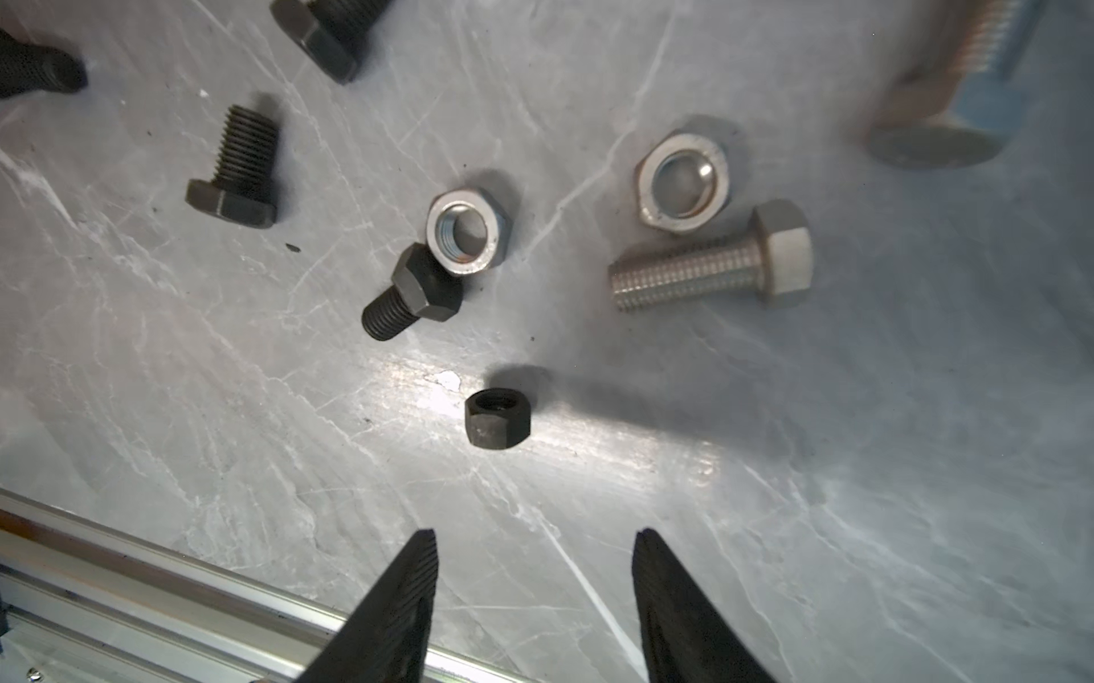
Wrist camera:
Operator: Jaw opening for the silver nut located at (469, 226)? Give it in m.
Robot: approx. 0.026 meters
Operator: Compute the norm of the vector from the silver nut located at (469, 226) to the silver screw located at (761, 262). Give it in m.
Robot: approx. 0.086 meters
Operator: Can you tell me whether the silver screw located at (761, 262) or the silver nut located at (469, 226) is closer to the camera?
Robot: the silver screw
